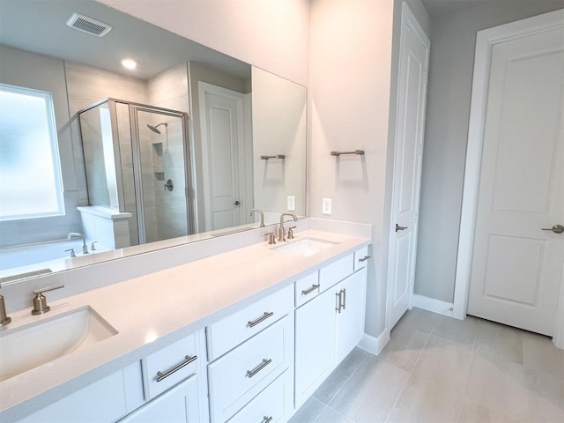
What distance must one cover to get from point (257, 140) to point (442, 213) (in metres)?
1.82

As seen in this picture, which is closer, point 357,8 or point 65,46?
point 65,46

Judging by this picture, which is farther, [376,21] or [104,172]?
[376,21]

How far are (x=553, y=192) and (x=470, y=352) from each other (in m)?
1.34

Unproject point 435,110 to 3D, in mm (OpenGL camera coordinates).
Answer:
(1371, 900, -2422)

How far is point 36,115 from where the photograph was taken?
0.97 meters

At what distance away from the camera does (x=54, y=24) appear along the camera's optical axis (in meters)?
0.99

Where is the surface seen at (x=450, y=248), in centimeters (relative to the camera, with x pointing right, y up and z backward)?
(154, -34, -247)

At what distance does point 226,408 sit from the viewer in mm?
1004

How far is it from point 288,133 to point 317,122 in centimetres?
24

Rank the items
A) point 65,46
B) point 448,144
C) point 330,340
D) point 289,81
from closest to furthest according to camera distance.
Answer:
point 65,46, point 330,340, point 289,81, point 448,144

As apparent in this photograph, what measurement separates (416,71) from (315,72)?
2.69 feet

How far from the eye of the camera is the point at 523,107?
209 centimetres

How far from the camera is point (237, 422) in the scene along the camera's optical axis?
41.3 inches

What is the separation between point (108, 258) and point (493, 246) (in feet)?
9.12

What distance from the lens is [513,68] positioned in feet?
6.89

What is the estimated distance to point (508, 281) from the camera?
228 centimetres

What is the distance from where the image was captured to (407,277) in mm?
2502

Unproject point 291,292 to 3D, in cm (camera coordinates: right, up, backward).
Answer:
(4, -37, -126)

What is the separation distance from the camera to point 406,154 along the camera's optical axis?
6.98ft

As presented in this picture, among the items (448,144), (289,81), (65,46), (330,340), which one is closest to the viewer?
(65,46)

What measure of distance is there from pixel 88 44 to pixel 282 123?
4.08 feet

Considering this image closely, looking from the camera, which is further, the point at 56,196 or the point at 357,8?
the point at 357,8
